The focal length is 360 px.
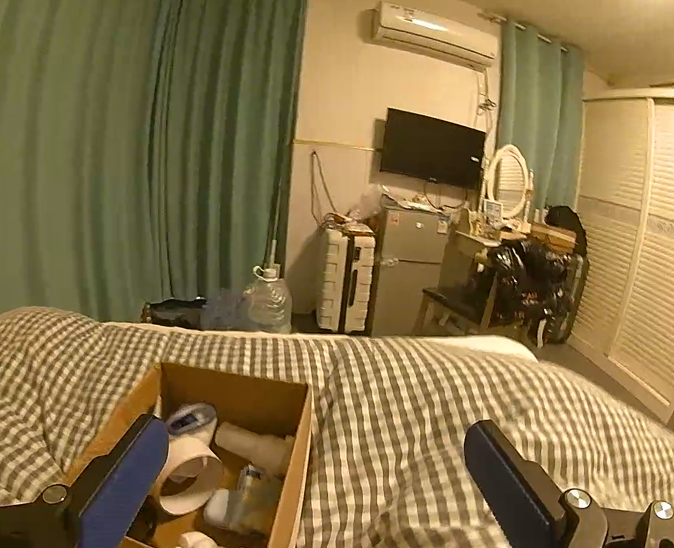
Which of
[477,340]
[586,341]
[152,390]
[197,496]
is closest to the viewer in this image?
[197,496]

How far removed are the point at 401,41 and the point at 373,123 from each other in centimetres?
64.0

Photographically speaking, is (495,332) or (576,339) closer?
(495,332)

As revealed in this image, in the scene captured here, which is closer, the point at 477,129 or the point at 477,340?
the point at 477,340

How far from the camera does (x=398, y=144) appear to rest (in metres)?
2.22

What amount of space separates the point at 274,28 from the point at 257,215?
50.83 inches

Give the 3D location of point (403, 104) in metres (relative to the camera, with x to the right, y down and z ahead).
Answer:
(0.455, -1.142, 2.203)

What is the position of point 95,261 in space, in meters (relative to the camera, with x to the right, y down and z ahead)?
(-1.144, -0.091, 1.442)

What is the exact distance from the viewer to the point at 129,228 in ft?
6.06

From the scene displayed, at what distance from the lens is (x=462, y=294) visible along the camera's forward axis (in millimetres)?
1846

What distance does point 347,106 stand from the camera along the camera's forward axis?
2166 mm

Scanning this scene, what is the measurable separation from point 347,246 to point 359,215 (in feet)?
1.38

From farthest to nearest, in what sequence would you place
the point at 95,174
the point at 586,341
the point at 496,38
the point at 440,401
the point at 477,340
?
the point at 586,341 → the point at 496,38 → the point at 95,174 → the point at 477,340 → the point at 440,401

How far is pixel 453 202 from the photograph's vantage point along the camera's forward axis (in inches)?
95.26

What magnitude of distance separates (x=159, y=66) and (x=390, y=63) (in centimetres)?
151.5

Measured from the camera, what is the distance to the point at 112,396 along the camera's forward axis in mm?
421

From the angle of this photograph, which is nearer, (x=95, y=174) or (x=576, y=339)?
(x=95, y=174)

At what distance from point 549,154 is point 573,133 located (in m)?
0.36

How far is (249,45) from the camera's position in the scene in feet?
6.35

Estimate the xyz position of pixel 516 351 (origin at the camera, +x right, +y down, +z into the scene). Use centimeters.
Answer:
(47.6, 19.2, 85.0)

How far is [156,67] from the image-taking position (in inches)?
72.76

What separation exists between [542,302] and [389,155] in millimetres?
1352

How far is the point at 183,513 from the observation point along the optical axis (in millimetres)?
285
